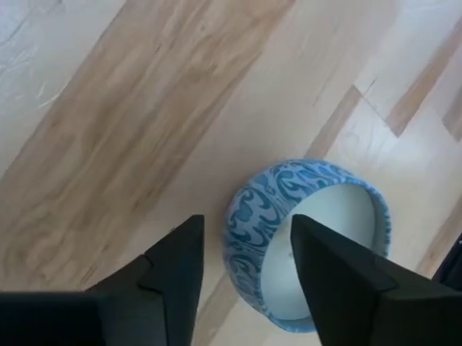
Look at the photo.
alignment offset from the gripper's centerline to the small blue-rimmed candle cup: Right: 1.8 centimeters, then up: 1.5 centimeters
